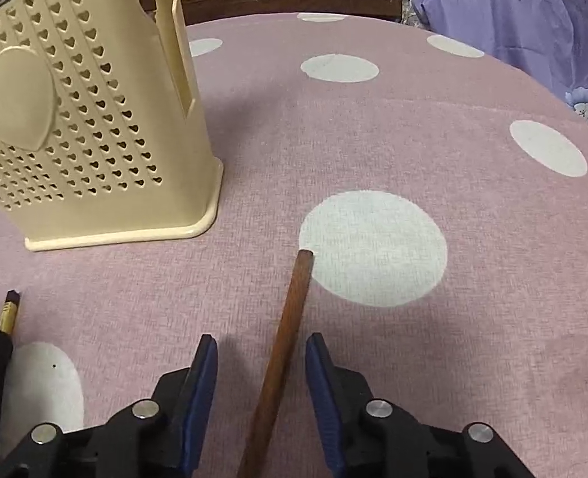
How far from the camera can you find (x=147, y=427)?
66 millimetres

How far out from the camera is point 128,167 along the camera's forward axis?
13.6cm

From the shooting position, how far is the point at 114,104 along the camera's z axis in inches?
4.33

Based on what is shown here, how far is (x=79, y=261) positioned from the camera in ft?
0.55

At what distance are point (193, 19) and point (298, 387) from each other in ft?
2.29

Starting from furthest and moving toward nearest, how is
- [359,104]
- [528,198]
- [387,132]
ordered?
1. [359,104]
2. [387,132]
3. [528,198]

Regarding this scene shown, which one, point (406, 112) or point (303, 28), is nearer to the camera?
point (406, 112)

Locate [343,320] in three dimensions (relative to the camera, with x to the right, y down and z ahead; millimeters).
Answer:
(21, 33, 137)

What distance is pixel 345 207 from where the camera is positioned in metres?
0.18

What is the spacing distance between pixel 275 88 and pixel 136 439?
0.27m

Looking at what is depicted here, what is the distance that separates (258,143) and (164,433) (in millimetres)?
186

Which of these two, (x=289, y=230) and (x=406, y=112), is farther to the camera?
(x=406, y=112)

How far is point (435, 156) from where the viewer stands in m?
0.20

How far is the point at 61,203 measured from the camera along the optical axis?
15.0 cm

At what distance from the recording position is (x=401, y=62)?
29.6 centimetres

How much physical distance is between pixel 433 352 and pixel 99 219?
171mm

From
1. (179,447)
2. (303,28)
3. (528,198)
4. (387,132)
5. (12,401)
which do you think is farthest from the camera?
(303,28)

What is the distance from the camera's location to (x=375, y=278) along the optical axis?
149mm

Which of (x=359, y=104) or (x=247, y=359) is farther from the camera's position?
(x=359, y=104)

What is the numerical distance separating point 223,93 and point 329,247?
18.5cm

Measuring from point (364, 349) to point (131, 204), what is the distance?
125mm

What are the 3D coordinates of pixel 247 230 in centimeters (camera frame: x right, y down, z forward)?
(-2.3, -0.4, 17.2)

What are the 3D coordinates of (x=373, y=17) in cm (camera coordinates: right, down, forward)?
(16.2, -42.7, 55.5)
